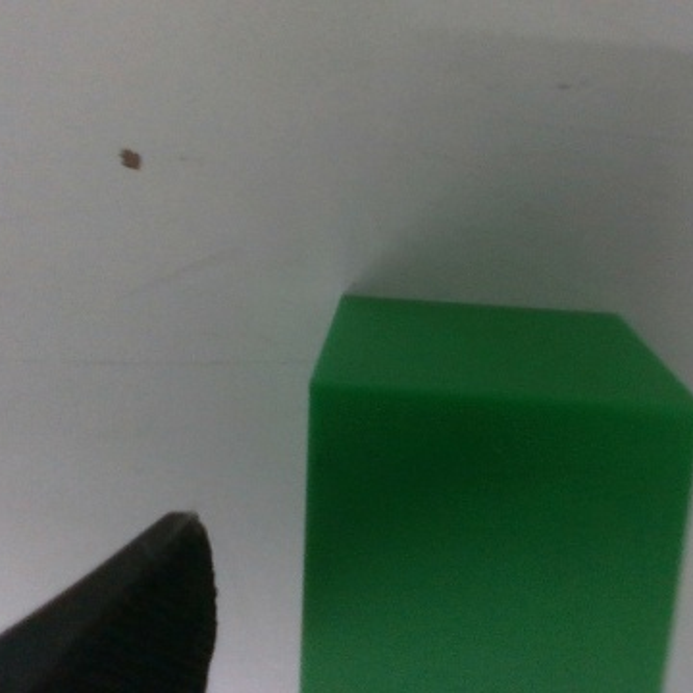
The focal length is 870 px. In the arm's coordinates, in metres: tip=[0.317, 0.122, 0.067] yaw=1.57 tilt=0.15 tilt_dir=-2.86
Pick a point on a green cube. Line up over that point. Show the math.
Green cube: at (499, 491)
Where the gripper would land: (480, 568)
Error right in the picture: about 0.002 m
Error up in the picture: about 0.011 m
Picture right, in the arm's axes = (cos(yaw), sin(yaw)) = (cos(1.57), sin(1.57)) = (0.001, 1.000)
Picture up, in the arm's axes = (-sin(yaw), cos(yaw)) = (-1.000, 0.001)
Move = error right * picture right + error up * picture up = 0.002 * (0.001, 1.000) + 0.011 * (-1.000, 0.001) = (-0.011, 0.002) m
Goal = tip + move = (0.317, 0.122) + (-0.011, 0.002) = (0.306, 0.124) m
Distance to move = sqrt((-0.011)^2 + 0.002^2) = 0.011 m
Lined up before moving (within 0.02 m)? 0.011 < 0.02, so yes
